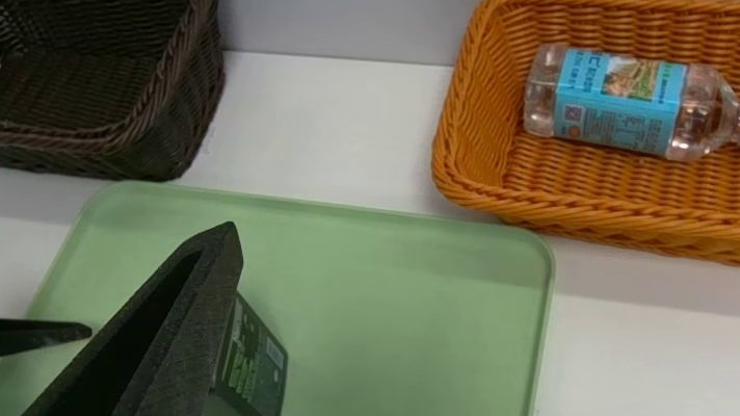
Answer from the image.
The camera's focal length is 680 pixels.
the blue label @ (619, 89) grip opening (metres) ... 0.084
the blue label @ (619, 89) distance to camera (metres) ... 0.469
